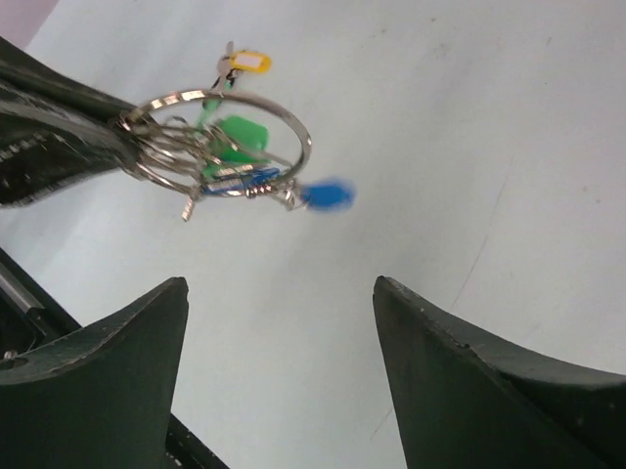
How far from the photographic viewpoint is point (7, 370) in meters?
0.062

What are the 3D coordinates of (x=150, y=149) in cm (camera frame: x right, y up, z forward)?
(-6.5, 3.4, 16.3)

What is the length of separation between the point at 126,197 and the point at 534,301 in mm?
411

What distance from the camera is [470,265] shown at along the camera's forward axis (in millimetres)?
351

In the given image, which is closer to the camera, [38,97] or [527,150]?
[38,97]

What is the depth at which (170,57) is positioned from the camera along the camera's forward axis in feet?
1.635

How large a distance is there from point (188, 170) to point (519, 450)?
14.6 cm

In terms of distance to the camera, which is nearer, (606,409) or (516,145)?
(606,409)

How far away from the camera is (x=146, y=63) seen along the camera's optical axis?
50.6 centimetres

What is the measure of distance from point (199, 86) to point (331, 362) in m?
0.336

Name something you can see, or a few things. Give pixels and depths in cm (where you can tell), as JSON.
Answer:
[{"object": "blue-headed key", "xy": [327, 195], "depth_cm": 39.0}, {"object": "keyring", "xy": [305, 144]}, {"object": "small yellow tag", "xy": [248, 61], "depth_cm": 45.9}]

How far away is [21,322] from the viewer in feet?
1.445

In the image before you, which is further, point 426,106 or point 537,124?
point 426,106

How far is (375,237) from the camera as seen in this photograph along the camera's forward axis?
377 mm

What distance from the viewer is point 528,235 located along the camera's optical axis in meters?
0.346

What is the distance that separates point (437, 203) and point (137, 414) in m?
0.321

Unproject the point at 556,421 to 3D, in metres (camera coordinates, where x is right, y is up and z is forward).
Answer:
(0.031, -0.024, 0.056)

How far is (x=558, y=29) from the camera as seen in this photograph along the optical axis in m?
0.384
